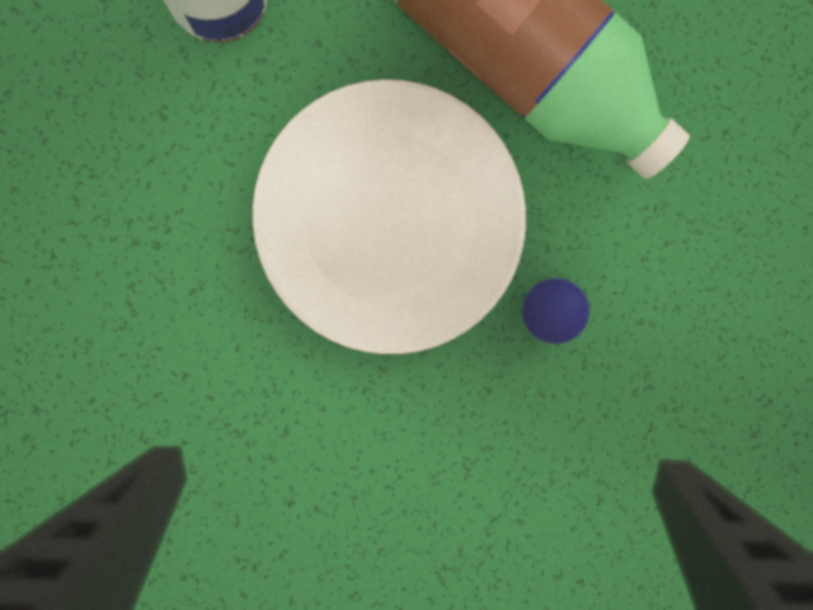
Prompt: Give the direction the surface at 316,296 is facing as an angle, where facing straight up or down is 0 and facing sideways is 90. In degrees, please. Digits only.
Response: 22

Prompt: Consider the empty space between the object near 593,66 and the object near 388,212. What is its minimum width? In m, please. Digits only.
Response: 0.014

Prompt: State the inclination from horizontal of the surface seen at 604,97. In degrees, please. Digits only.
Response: 38

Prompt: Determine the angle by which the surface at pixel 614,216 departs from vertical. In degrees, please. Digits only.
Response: 90

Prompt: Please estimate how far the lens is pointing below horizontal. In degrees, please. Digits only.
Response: 84

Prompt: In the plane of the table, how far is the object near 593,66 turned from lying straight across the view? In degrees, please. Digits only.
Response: 40

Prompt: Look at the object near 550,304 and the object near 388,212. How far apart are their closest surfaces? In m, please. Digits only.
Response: 0.011

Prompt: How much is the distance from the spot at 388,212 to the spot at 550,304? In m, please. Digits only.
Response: 0.101

